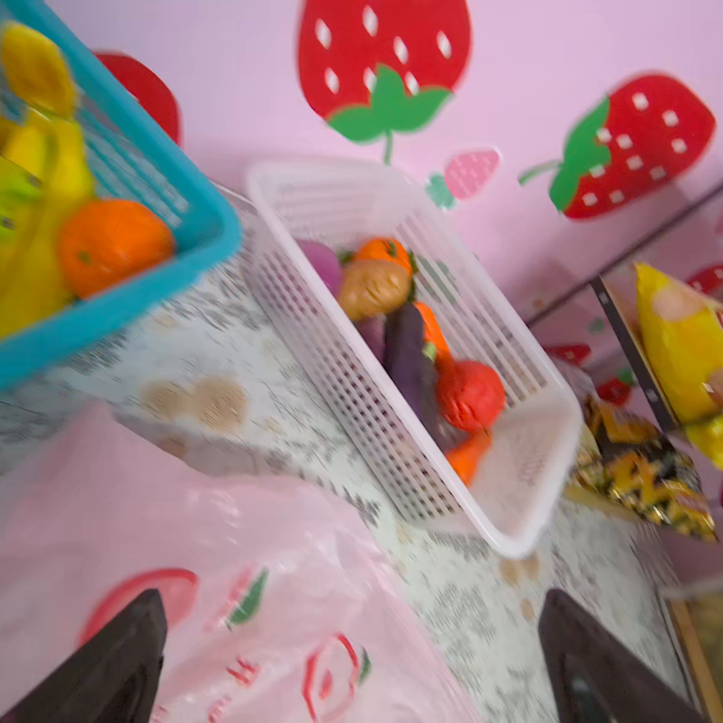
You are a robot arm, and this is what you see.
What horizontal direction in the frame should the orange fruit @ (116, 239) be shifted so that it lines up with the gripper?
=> right
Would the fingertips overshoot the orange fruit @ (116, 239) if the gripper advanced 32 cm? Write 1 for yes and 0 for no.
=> 1
